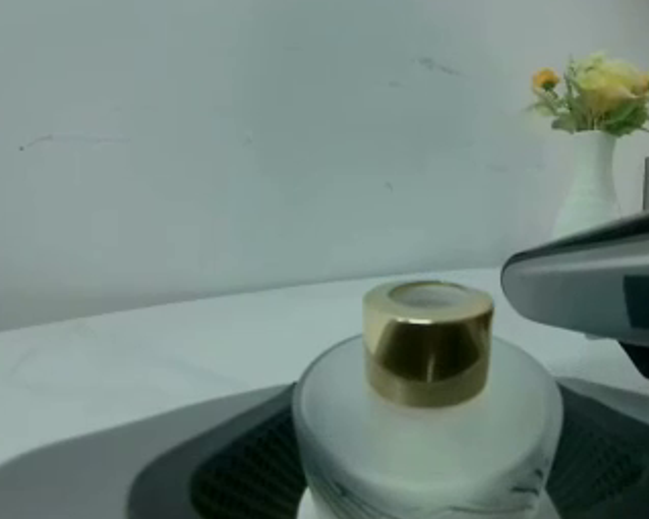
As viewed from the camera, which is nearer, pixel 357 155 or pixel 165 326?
pixel 165 326

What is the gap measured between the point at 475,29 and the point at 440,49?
0.310 feet

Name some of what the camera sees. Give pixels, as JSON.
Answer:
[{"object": "small bottle", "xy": [430, 456]}]

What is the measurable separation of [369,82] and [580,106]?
0.27 m

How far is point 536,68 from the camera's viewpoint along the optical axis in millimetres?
427

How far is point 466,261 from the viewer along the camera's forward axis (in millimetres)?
450

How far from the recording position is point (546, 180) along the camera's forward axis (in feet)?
1.55

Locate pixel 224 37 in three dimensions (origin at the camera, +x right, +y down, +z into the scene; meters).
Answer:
(-0.125, -0.238, 0.305)

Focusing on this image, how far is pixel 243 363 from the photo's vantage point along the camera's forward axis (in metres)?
0.23

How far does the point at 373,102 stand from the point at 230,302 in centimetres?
29.1

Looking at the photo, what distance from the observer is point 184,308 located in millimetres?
320

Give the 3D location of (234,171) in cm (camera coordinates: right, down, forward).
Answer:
(-10.0, -9.3, 33.9)

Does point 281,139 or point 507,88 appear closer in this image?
point 281,139

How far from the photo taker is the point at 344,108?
35.7 cm

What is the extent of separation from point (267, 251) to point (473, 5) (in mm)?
503

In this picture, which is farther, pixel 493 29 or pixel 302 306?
pixel 493 29

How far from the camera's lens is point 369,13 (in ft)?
1.11

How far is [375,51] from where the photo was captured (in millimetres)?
351
